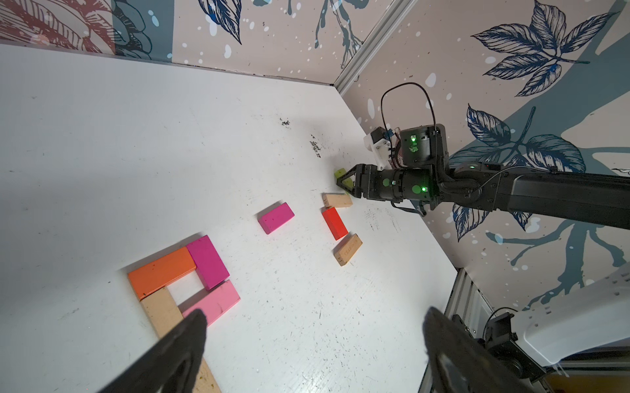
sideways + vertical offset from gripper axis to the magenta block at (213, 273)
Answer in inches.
The alignment correction needed for the magenta block at (213, 273) in the end effector's frame is 4.9 in left and 4.8 in down.

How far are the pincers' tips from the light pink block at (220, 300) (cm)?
The light pink block at (220, 300) is 21.9 cm away.

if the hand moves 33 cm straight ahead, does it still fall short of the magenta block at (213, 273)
no

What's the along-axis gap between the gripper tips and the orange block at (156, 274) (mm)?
About 117 mm.

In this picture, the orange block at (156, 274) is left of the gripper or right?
Hmm, left.

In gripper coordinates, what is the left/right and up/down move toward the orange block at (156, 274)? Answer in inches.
In the gripper's frame, pointing the fingers straight at the orange block at (156, 274) calls for a shift of 6.9 in left and 3.9 in down.

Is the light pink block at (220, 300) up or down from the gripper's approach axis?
In the gripper's frame, the vertical direction toward the light pink block at (220, 300) is down.

